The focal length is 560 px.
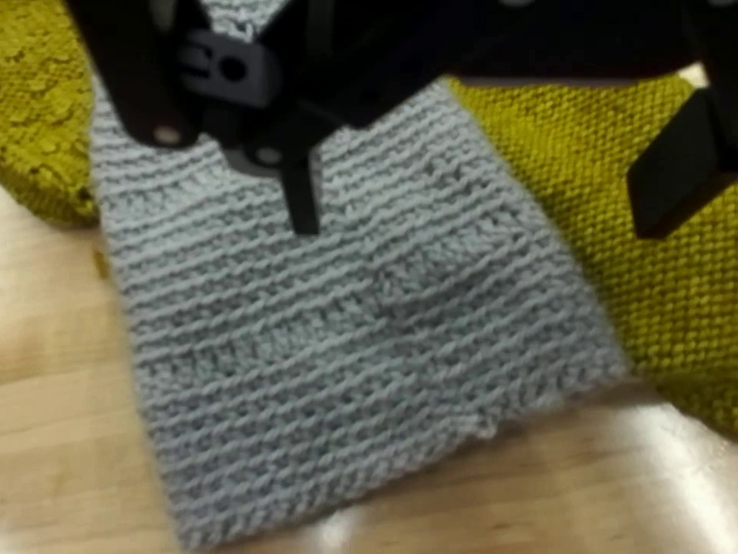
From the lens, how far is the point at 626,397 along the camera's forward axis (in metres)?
0.180

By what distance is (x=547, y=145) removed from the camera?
0.195m

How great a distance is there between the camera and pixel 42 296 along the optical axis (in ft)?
0.697

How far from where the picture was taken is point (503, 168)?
0.622 feet

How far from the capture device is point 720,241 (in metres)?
0.171

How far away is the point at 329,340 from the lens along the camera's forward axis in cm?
17.8

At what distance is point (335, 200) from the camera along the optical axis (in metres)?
0.189

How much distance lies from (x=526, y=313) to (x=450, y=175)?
0.170ft

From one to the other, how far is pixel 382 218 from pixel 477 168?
3.6 cm

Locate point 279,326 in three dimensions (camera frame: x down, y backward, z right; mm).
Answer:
(16, -179, -29)

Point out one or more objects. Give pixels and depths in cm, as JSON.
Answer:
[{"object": "grey cloth", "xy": [334, 330], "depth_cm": 17.9}, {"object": "mustard cloth", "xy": [711, 293], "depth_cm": 16.9}]

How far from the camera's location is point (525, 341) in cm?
17.4

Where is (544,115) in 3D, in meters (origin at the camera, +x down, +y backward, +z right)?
(-0.057, -0.201, 0.062)

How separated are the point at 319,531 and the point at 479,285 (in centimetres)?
9.2

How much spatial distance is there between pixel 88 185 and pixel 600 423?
0.194m
